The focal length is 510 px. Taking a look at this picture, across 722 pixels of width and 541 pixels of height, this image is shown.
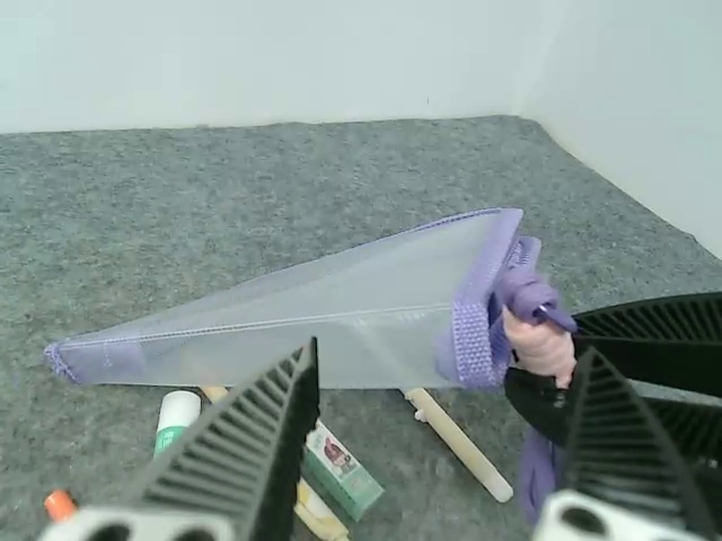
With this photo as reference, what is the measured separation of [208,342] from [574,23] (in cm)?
71.1

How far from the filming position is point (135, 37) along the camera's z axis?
0.43 m

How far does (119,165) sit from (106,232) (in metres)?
0.09

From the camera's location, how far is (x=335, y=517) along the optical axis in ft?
0.82

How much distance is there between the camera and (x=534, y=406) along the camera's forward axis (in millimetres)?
150

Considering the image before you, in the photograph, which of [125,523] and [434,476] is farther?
[434,476]

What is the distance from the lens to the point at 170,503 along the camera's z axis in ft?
0.24

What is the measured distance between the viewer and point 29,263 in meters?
0.33

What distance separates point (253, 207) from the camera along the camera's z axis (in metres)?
0.43

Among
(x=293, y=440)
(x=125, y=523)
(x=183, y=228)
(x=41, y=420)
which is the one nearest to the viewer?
(x=125, y=523)

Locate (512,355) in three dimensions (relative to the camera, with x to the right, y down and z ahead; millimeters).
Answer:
(47, 26, 156)

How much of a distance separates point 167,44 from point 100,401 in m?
0.32

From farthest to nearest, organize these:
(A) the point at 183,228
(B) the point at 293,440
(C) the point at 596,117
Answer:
(C) the point at 596,117, (A) the point at 183,228, (B) the point at 293,440

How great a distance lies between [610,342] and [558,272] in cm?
35.6

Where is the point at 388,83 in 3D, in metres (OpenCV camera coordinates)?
(0.037, -0.227, 0.620)

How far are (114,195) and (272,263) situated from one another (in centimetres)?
13.5

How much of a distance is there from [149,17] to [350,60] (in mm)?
218

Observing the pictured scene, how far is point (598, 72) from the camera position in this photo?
688 millimetres

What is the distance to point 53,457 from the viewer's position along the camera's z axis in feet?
0.79

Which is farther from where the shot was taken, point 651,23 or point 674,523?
point 651,23

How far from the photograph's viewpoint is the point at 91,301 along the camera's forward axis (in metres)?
0.32

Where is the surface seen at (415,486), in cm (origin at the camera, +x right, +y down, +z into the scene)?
(3.2, 11.9, 28.2)

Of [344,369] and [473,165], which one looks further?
[473,165]
